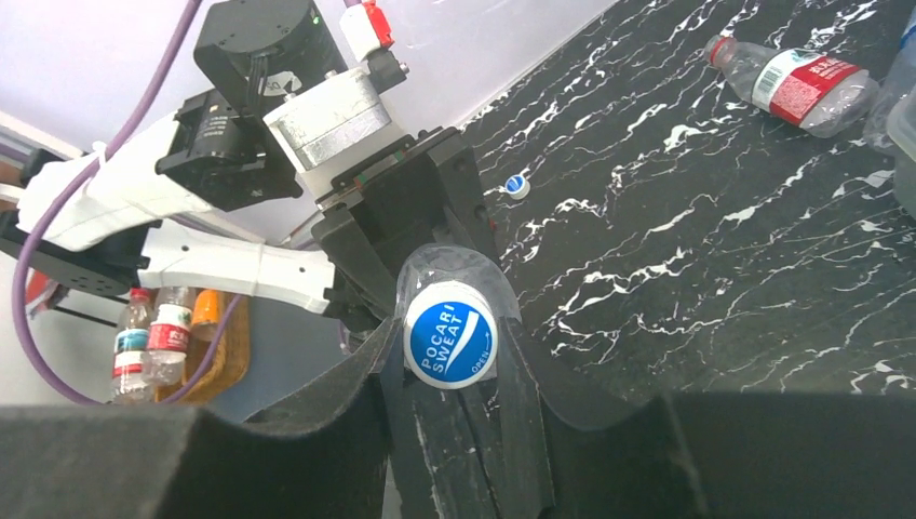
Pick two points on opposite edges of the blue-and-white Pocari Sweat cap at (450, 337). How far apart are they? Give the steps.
Physical size ≈ 3.3 cm
Edges: (450, 280), (450, 388)
Size in the image = 388 - 280 = 108 px
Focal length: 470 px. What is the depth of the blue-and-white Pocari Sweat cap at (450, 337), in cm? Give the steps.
Distance = focal length * physical size / size in the image = 470 * 3.3 / 108 = 14.4 cm
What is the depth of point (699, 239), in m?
0.487
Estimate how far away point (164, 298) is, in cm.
82.6
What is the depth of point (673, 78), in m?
0.577
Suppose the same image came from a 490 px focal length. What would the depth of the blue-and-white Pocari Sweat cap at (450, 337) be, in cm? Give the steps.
Distance = focal length * physical size / size in the image = 490 * 3.3 / 108 = 15.0 cm
